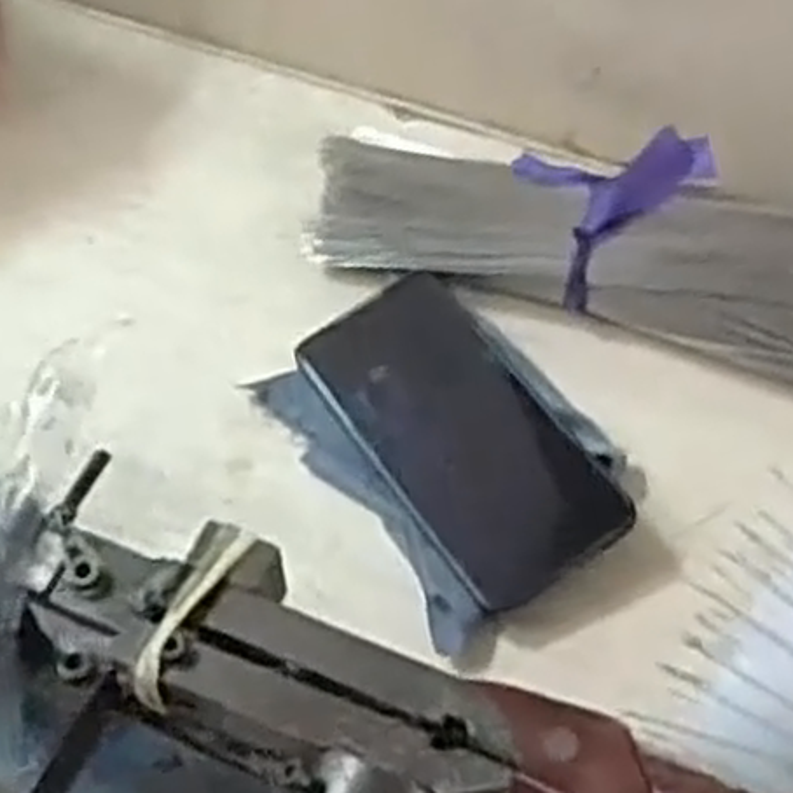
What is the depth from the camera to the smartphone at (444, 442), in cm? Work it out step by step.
Edges: (356, 305), (568, 570)
True span parallel to the image plane ≈ 15.0 cm
Span in pixels = √((568 − 356)² + (570 − 305)²) = 339 px
Focal length ≈ 1320 px
Depth = focal length × true span ÷ span in pixels = 1320 × 15.0 ÷ 339 = 58.4 cm
